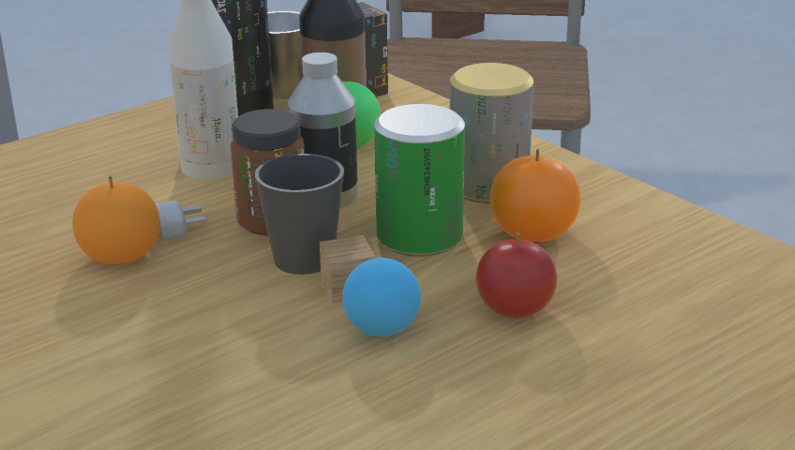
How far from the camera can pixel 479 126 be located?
1.058m

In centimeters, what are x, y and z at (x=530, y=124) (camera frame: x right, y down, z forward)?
(11.8, -9.0, 107.9)

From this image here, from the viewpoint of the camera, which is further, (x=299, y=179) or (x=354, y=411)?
(x=299, y=179)

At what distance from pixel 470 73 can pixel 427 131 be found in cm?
13.4

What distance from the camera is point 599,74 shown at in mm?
3697

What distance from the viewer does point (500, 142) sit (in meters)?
1.063

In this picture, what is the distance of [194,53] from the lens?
108.7cm

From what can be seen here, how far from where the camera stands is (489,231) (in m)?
1.049

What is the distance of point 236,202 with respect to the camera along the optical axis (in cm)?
104.3

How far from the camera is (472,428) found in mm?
805

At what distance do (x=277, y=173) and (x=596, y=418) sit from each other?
0.343m

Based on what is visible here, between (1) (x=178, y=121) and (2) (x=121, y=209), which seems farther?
(1) (x=178, y=121)

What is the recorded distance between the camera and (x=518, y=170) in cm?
100.2

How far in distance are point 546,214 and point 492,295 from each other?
119 mm

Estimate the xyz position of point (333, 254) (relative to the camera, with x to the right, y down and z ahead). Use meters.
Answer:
(-0.050, 0.023, 0.942)

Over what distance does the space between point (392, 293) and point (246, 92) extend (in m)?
0.428

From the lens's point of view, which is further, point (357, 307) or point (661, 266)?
point (661, 266)
